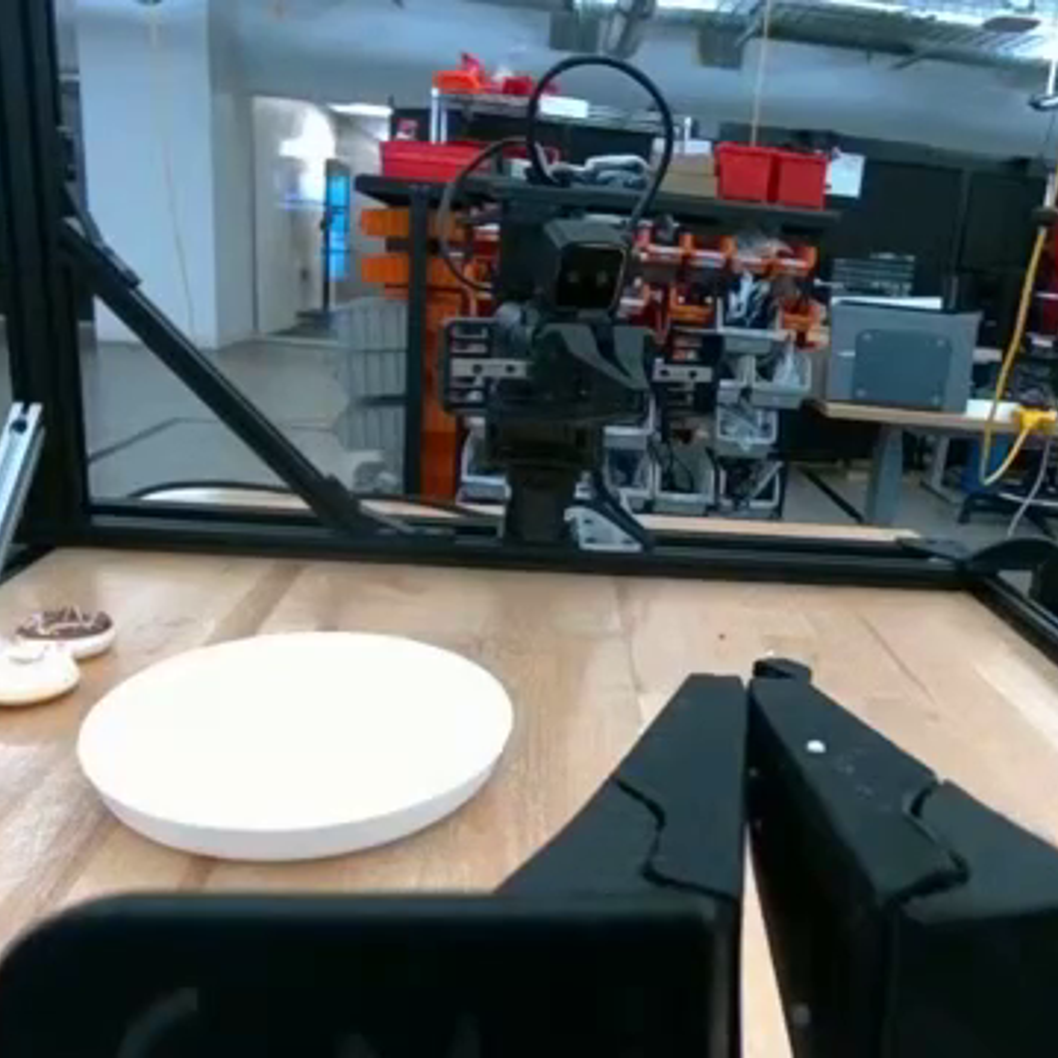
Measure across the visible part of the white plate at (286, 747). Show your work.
True size ≈ 18.0 cm
Edge pixels: (80, 746), (504, 746)
Size in pixels = 504 - 80 = 424 px
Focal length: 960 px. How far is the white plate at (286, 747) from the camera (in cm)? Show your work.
Distance = focal length · true size / size in pixels = 960 · 18.0 / 424 = 40.8 cm
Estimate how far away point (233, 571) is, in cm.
67.3
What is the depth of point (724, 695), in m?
0.092
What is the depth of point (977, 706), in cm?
56.6
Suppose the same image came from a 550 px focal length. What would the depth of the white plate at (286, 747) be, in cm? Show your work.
Distance = focal length · true size / size in pixels = 550 · 18.0 / 424 = 23.3 cm
